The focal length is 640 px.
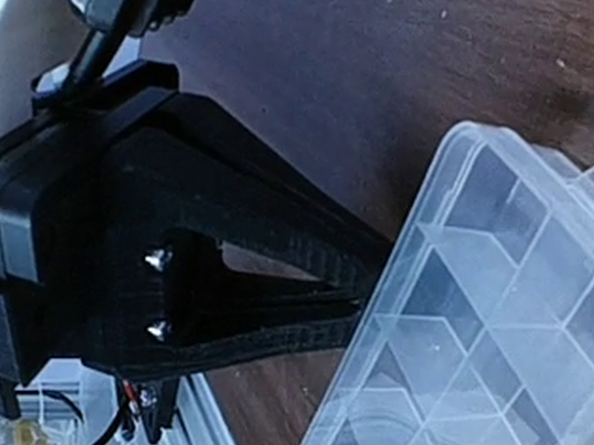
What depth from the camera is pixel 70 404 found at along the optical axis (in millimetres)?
657

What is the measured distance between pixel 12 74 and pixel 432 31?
0.105 meters

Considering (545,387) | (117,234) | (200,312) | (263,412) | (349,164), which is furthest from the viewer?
(263,412)

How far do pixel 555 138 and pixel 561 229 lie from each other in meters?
0.021

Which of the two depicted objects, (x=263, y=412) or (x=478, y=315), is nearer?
(x=478, y=315)

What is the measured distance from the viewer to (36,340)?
13.4 cm

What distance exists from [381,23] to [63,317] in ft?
0.396

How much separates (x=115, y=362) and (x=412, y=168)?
92 millimetres

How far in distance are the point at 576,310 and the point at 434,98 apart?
7.0 centimetres

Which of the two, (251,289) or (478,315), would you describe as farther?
(251,289)

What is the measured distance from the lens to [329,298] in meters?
0.162

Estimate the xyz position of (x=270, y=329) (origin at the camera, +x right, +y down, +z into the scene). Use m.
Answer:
(-0.007, 0.026, 0.158)

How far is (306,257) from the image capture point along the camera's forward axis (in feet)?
0.467

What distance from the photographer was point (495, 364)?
0.420 feet

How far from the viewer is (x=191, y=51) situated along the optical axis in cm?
35.7

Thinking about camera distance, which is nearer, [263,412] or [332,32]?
[332,32]

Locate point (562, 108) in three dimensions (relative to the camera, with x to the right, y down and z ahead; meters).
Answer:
(0.054, -0.023, 0.121)

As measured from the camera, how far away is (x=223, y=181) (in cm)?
14.1

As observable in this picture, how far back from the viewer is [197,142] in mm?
151

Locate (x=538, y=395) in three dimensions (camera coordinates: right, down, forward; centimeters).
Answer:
(4.8, 3.4, 11.7)

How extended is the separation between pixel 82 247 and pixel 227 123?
0.049 meters

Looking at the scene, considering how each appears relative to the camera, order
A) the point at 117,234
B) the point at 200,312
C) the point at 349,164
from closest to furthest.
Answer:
the point at 117,234 < the point at 200,312 < the point at 349,164

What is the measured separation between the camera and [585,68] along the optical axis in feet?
0.379
